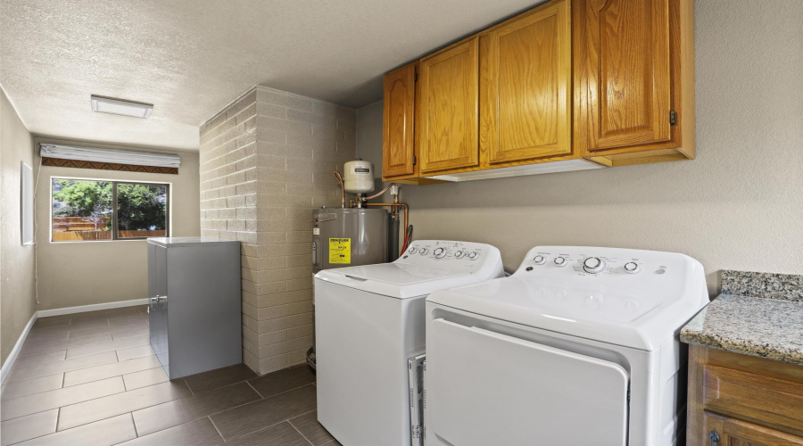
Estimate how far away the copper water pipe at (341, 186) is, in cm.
319.1
